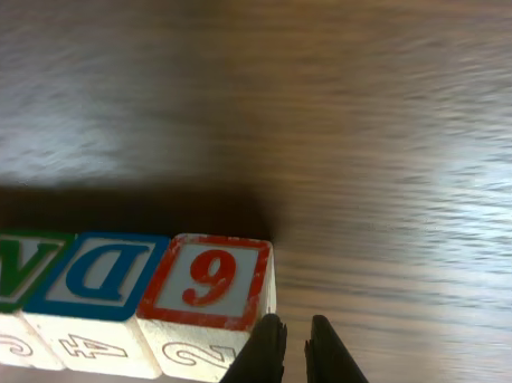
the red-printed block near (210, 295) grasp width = 1.2 inches
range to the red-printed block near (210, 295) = 3.6 inches
